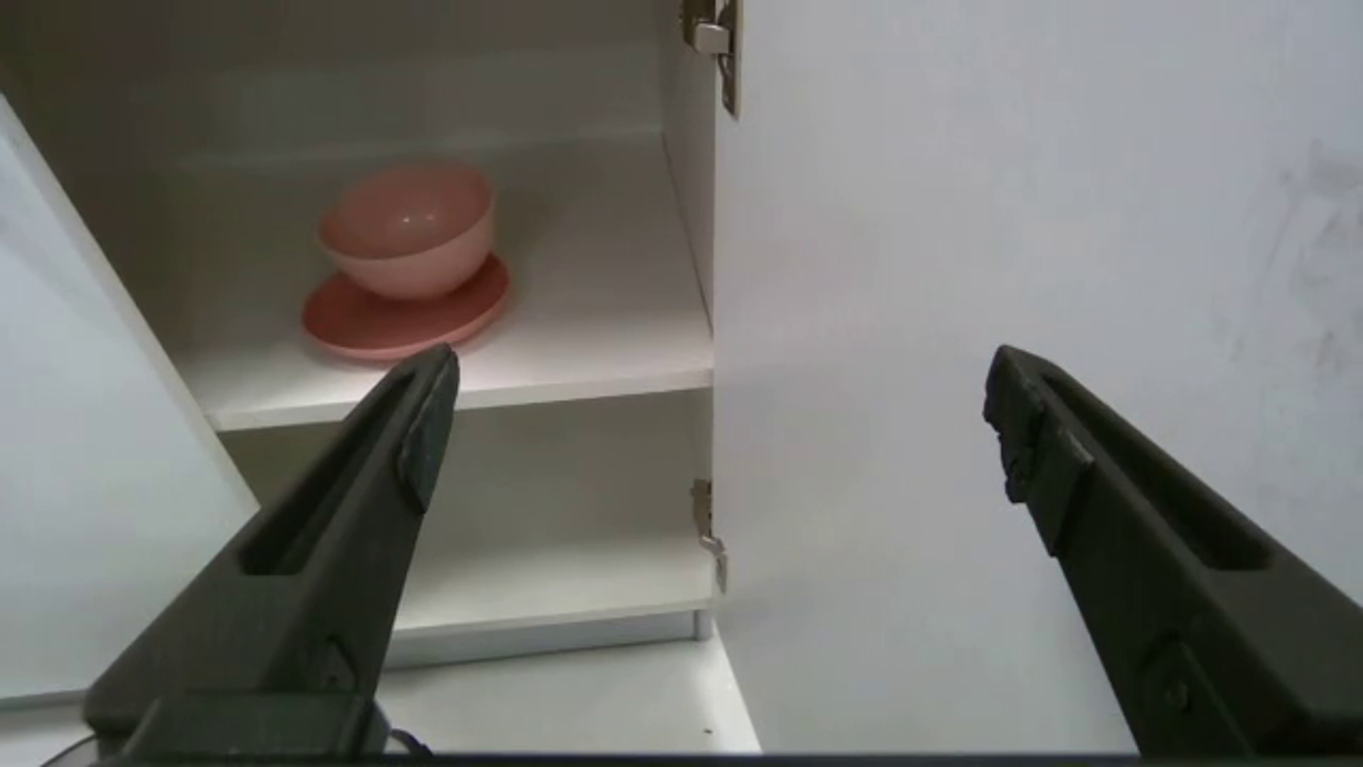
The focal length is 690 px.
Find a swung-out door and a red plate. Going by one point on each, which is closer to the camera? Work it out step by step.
Swung-out door: pixel (1023, 254), depth: about 18.6 cm
Red plate: pixel (405, 320), depth: about 54.7 cm
Depths: 18.6 < 54.7
Closer: swung-out door
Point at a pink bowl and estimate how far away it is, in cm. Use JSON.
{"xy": [409, 224], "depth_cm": 61.1}
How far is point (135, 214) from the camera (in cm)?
75.2
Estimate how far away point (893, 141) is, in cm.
23.2
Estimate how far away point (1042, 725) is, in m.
0.218
